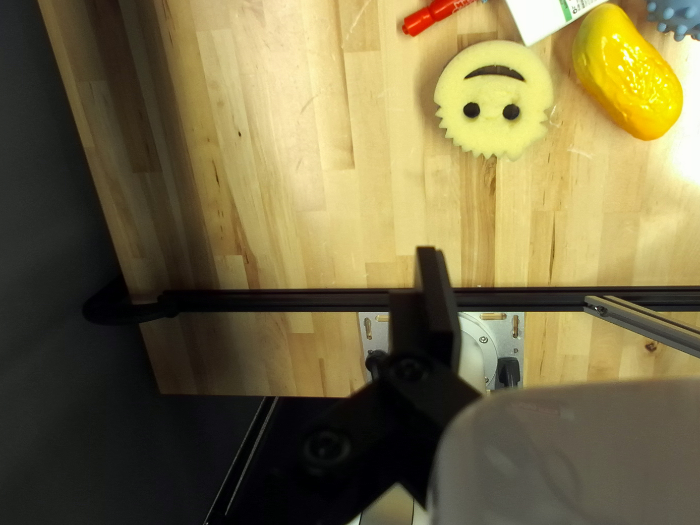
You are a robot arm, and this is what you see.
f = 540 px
**Question:** How much further from the camera does the surface at x=371, y=333 appear to be than the surface at x=337, y=21?
**Answer:** 12.9 cm

**Question:** How much further from the camera does the surface at x=88, y=182 appear to be than the surface at x=570, y=406?
**Answer:** 56.6 cm

**Question:** How much further from the camera does the surface at x=501, y=134 appear to be than the surface at x=490, y=400?
**Answer:** 39.8 cm

